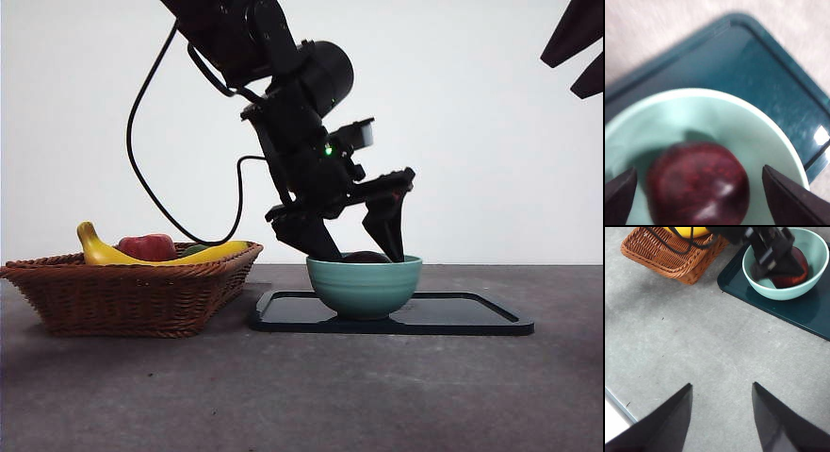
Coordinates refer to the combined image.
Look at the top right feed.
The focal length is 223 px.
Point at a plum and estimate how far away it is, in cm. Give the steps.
Pixel: (698, 190)
Edges: (646, 189), (749, 189)
Span in the image = 749 - 646 = 103 px
Physical span ≈ 5.7 cm
Distance from the camera = focal length × physical span / span in the image = 223 × 5.7 / 103 = 12.3 cm
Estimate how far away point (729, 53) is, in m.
0.208
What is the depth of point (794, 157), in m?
0.131
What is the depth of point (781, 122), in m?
0.197
